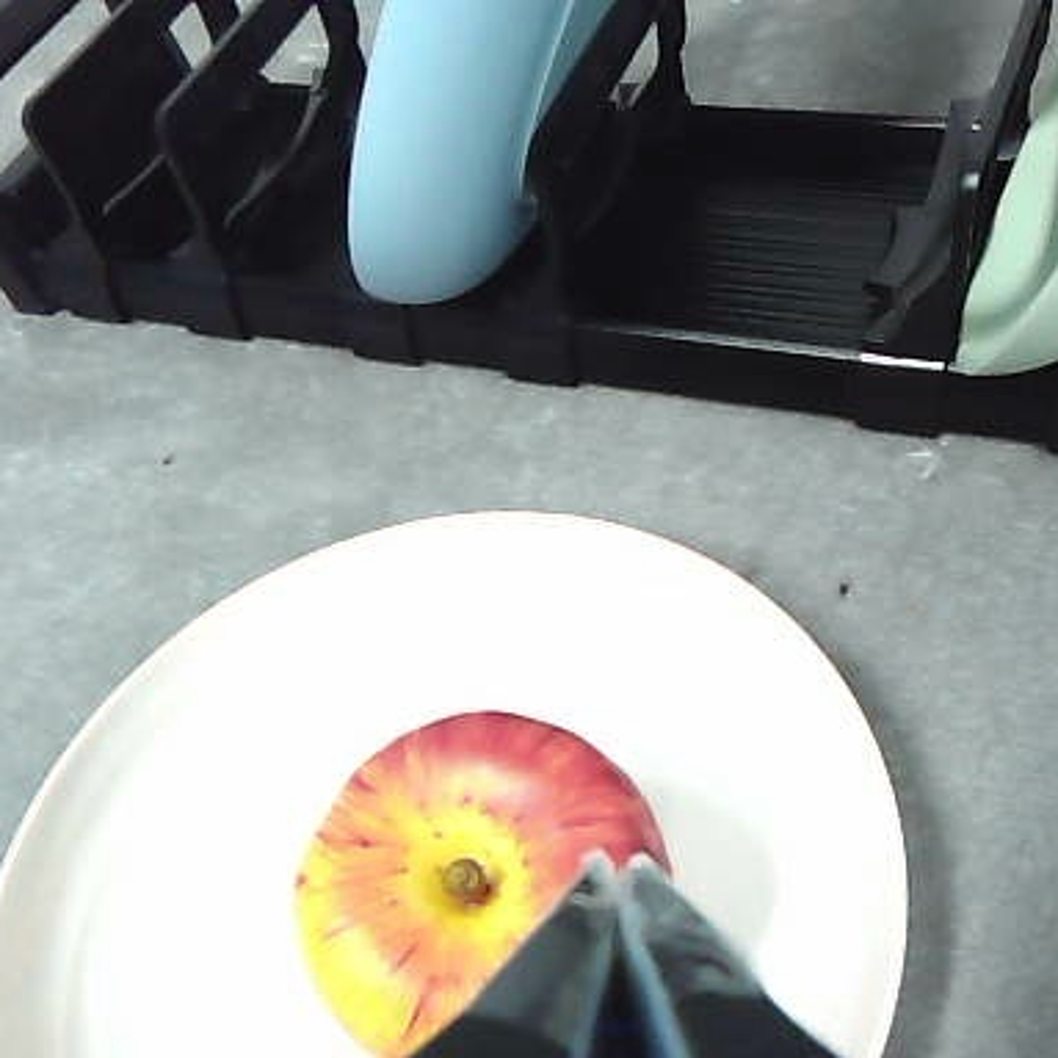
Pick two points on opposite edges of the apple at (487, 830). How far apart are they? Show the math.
Physical size: about 6.2 cm
Edges: (310, 968), (592, 749)
Size in the image = sqrt((592 - 310)^2 + (968 - 749)^2) = 357 px
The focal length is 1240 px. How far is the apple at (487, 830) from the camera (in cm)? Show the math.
Distance = focal length * physical size / size in the image = 1240 * 6.2 / 357 = 21.5 cm
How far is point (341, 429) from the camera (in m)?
0.385
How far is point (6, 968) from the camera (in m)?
0.278
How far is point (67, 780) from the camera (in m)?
0.296
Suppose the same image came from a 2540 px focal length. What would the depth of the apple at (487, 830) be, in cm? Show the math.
Distance = focal length * physical size / size in the image = 2540 * 6.2 / 357 = 44.1 cm
